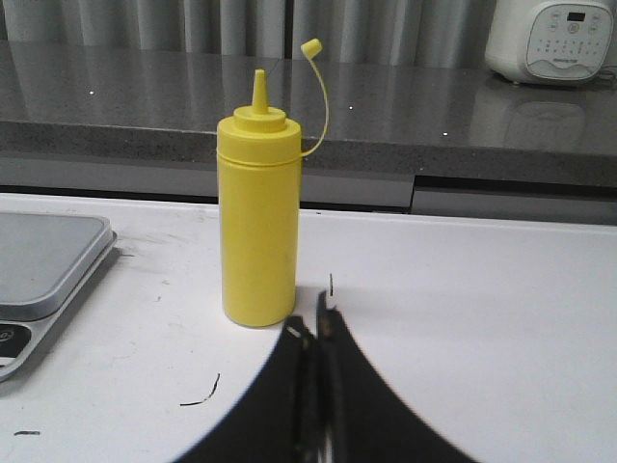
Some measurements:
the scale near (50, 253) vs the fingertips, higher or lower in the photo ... higher
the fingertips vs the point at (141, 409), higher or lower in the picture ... higher
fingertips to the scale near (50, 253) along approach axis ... 27.8 centimeters
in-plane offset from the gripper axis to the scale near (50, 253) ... left by 22.5 centimeters / down by 10.1 centimeters
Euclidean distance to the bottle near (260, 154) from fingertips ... 22.4 centimeters
